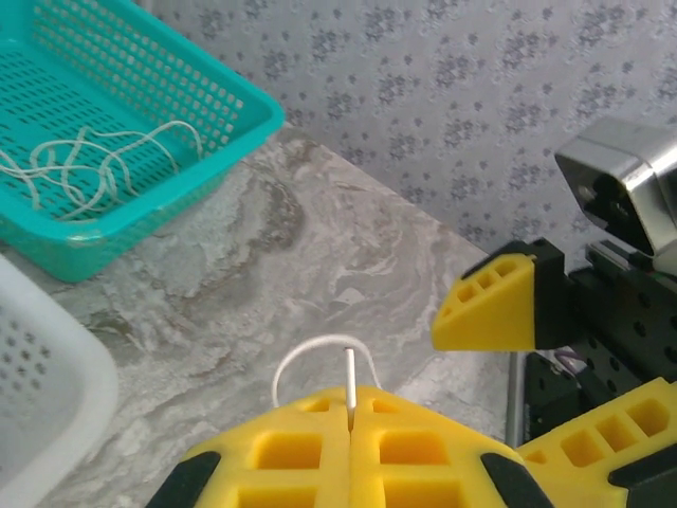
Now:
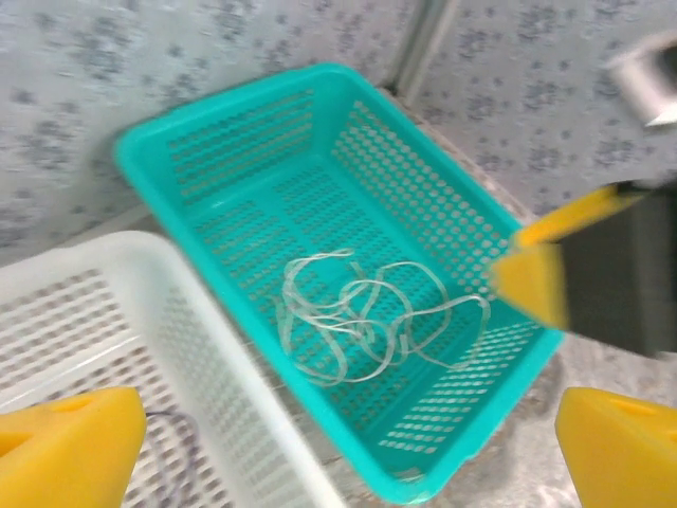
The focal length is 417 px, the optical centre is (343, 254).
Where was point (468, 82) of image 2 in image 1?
out of view
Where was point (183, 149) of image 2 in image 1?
out of view
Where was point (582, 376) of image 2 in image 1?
[324, 220]
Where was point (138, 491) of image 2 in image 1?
out of view
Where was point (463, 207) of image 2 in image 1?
[172, 61]
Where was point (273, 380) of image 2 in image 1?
out of view
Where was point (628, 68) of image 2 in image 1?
out of view
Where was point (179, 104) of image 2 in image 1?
out of view
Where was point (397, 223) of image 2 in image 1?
[119, 101]
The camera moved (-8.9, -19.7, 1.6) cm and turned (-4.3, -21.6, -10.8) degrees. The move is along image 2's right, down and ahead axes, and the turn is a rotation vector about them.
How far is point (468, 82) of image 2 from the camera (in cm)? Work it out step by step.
Same point in image 1: out of view, so can't triangulate
Depth by eye ≈ 59.5 cm
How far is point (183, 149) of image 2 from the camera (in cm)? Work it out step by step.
Same point in image 1: out of view, so can't triangulate
Depth by eye ≈ 37.1 cm
